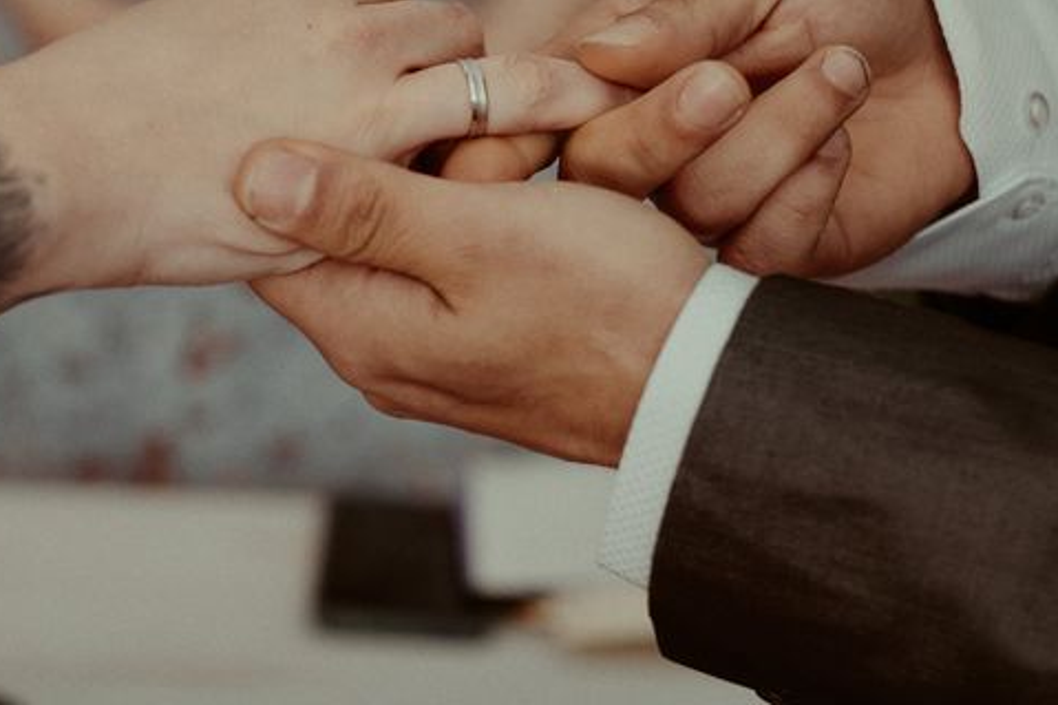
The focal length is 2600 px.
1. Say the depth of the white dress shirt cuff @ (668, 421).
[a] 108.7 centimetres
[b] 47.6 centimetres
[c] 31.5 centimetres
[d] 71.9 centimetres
[d] 71.9 centimetres
